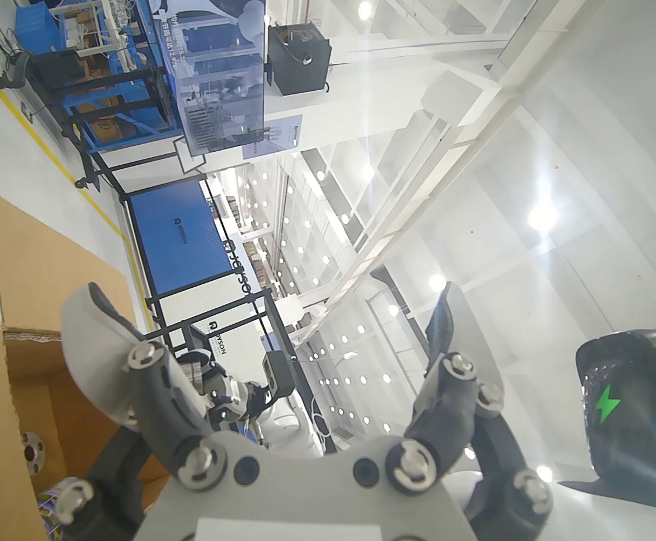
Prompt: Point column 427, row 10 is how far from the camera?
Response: About 3.86 m

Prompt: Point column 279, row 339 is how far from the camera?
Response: About 1.09 m

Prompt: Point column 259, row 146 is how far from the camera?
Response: About 3.58 m

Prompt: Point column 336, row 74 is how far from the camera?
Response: About 3.51 m

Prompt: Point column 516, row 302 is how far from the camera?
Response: About 4.58 m

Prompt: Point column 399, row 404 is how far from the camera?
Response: About 5.94 m

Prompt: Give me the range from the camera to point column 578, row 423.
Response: About 4.08 m

